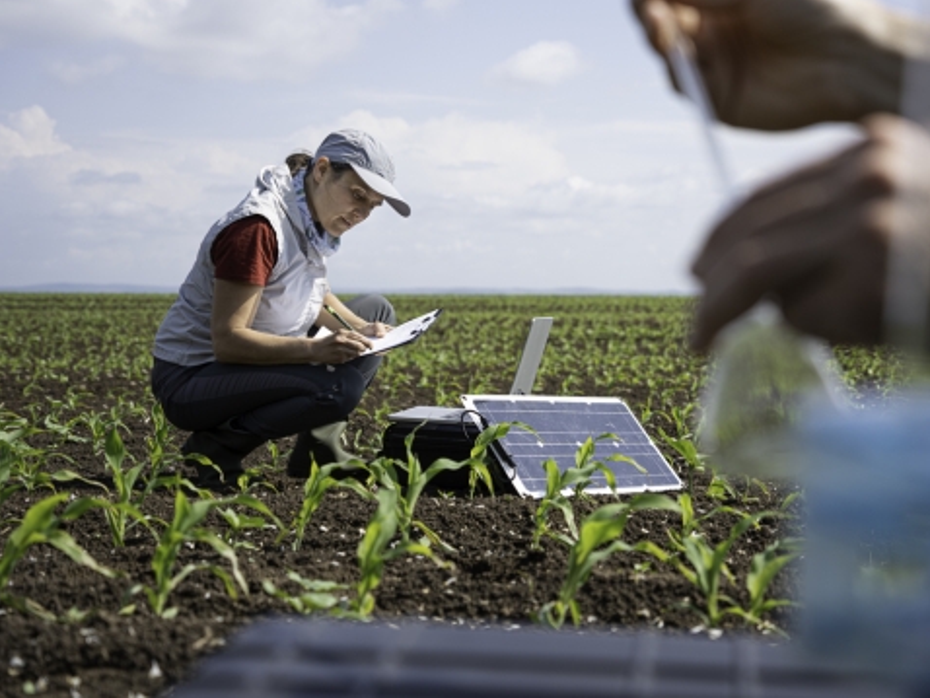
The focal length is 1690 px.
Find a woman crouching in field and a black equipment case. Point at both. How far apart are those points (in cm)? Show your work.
Woman crouching in field: at (273, 317), depth ≈ 449.5 cm
Black equipment case: at (432, 442), depth ≈ 446.2 cm
Offset in the image plane ≈ 53.9 cm
Depth offset = 449.5 - 446.2 = 3.3 cm
Distance = √(offset in the image plane² + depth offset²) = √(53.9² + 3.3²) = 54.0 cm
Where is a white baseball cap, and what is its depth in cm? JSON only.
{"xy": [364, 164], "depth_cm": 446.5}
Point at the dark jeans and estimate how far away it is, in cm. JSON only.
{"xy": [269, 389], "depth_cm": 443.0}
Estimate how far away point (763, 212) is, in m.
2.148
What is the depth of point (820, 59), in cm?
243.7
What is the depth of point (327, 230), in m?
4.522
